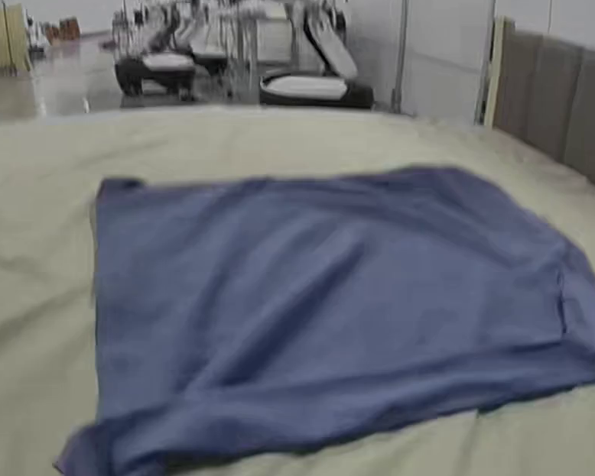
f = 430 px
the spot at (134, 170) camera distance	0.62 metres
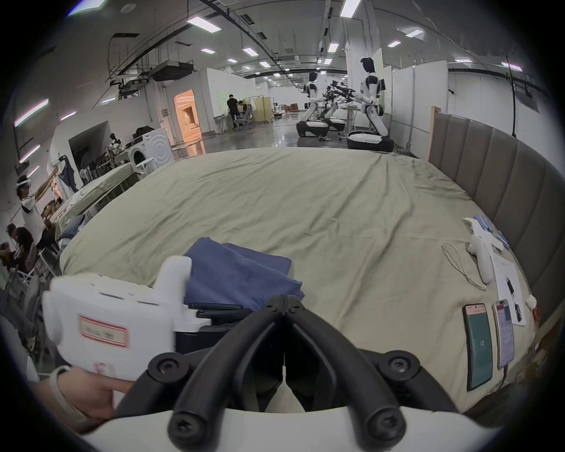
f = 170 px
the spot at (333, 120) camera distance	4.04 metres
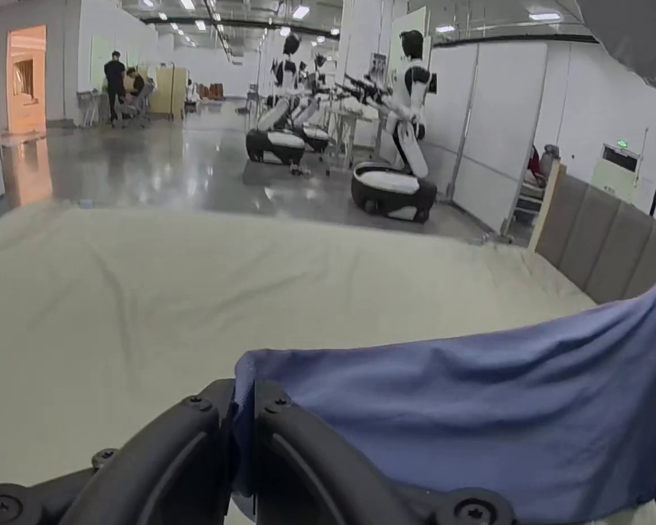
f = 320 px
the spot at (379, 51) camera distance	5.18 metres
